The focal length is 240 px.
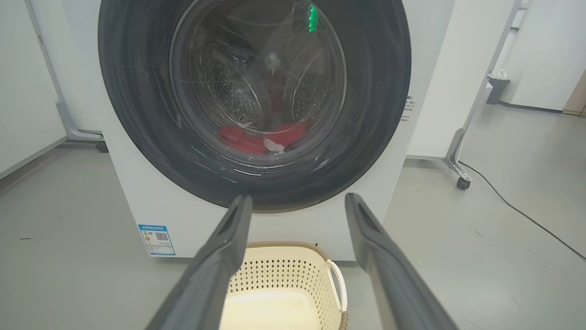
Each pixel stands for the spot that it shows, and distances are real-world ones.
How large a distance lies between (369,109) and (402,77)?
6.4cm

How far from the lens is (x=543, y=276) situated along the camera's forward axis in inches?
25.04

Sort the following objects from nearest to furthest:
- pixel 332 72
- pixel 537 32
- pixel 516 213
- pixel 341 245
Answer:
pixel 332 72
pixel 341 245
pixel 516 213
pixel 537 32

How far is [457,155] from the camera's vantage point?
108.5 cm

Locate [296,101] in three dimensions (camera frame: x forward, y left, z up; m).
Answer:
(0.433, -0.008, 0.114)

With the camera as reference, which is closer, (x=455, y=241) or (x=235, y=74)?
(x=235, y=74)

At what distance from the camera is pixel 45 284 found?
0.455 metres

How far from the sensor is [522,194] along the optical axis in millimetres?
985

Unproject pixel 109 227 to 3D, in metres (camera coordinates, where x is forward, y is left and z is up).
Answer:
(0.607, 0.478, -0.162)

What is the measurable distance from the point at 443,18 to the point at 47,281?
869 mm

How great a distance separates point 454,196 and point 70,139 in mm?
1559

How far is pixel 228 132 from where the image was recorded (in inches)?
17.62

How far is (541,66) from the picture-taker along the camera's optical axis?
2082 millimetres

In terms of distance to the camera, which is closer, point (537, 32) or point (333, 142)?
point (333, 142)

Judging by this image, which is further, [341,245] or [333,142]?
[341,245]

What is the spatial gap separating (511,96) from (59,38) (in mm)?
3278

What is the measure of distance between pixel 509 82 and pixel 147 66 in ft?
9.918

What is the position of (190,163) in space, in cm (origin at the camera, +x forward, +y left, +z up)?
(39.5, 16.9, 0.3)

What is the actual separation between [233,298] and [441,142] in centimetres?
105.8

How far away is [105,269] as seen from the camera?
0.511m

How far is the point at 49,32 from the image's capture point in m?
0.795

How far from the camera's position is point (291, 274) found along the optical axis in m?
0.506

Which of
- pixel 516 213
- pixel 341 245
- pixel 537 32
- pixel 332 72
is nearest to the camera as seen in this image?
pixel 332 72
